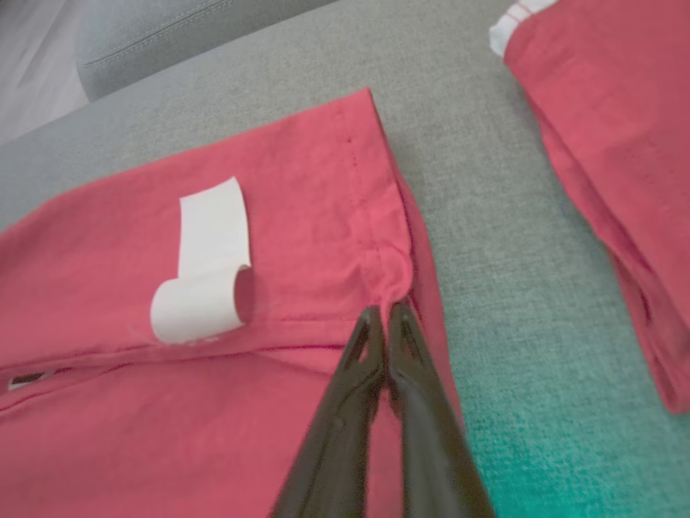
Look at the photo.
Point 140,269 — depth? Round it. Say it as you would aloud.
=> Thirteen centimetres
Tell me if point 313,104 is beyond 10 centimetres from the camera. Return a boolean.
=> True
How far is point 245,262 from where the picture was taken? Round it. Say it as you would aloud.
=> Twelve centimetres
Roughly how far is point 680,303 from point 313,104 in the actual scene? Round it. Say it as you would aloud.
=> Seventeen centimetres
